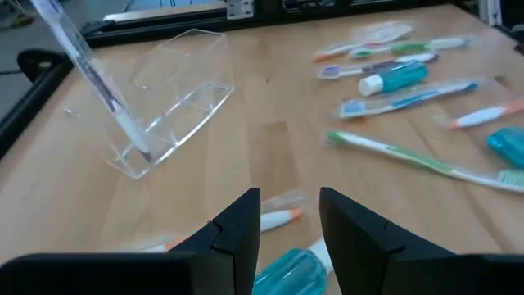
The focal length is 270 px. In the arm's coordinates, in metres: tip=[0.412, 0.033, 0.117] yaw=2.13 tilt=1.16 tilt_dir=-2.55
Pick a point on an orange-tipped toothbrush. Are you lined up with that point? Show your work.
Orange-tipped toothbrush: pixel (274, 219)
Spot straight below the gripper: (294, 285)
Gap right in the picture ≈ -0.012 m
Gap up in the picture ≈ 0.058 m
Picture right, in the arm's axes = (cos(yaw), sin(yaw)) = (cos(2.13), sin(2.13)) = (-0.531, 0.848)
Picture up, in the arm's axes = (-sin(yaw), cos(yaw)) = (-0.848, -0.531)
Move = gap right × picture right + gap up × picture up = -0.012 × (-0.531, 0.848) + 0.058 × (-0.848, -0.531) = (-0.043, -0.041) m
New position = tip + move = (0.412, 0.033) + (-0.043, -0.041) = (0.369, -0.008) m
Distance to move = √((-0.043)² + (-0.041)²) = 0.059 m
Lined up (within 0.02 m)? 0.059 ≥ 0.02, so no
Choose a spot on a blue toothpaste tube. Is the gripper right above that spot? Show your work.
Blue toothpaste tube: pixel (291, 270)
Spot straight below the gripper: (294, 285)
Gap right in the picture ≈ -0.001 m
Gap up in the picture ≈ 0.009 m
Picture right, in the arm's axes = (cos(yaw), sin(yaw)) = (cos(2.13), sin(2.13)) = (-0.531, 0.848)
Picture up, in the arm's axes = (-sin(yaw), cos(yaw)) = (-0.848, -0.531)
Move = gap right × picture right + gap up × picture up = -0.001 × (-0.531, 0.848) + 0.009 × (-0.848, -0.531) = (-0.007, -0.006) m
New position = tip + move = (0.412, 0.033) + (-0.007, -0.006) = (0.405, 0.027) m
Distance to move = √((-0.007)² + (-0.006)²) = 0.009 m
Lined up (within 0.02 m)? 0.009 < 0.02, so yes
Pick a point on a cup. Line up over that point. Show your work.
Cup: pixel (164, 98)
Spot straight below the gripper: (294, 285)
Gap right in the picture ≈ -0.161 m
Gap up in the picture ≈ 0.255 m
Picture right, in the arm's axes = (cos(yaw), sin(yaw)) = (cos(2.13), sin(2.13)) = (-0.531, 0.848)
Picture up, in the arm's axes = (-sin(yaw), cos(yaw)) = (-0.848, -0.531)
Move = gap right × picture right + gap up × picture up = -0.161 × (-0.531, 0.848) + 0.255 × (-0.848, -0.531) = (-0.131, -0.272) m
New position = tip + move = (0.412, 0.033) + (-0.131, -0.272) = (0.281, -0.239) m
Distance to move = √((-0.131)² + (-0.272)²) = 0.302 m
Already lined up (within 0.02 m)? 0.302 ≥ 0.02, so no
